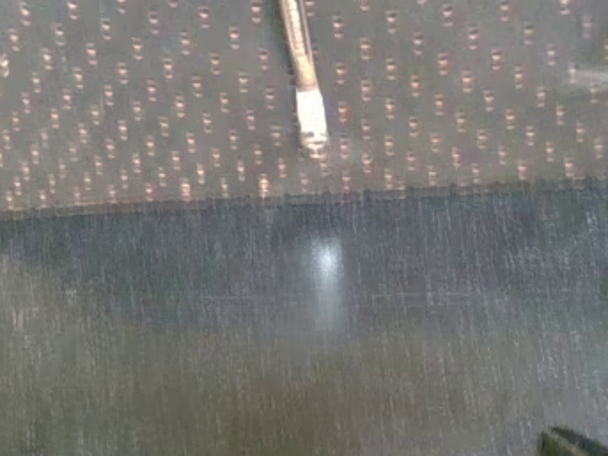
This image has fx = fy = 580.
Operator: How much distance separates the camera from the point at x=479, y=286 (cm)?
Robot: 33.5
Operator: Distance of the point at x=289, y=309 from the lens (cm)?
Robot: 33.8
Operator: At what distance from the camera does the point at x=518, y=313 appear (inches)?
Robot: 12.8
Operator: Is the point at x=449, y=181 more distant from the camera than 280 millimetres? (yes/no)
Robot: yes
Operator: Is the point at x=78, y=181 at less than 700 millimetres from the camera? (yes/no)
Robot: yes
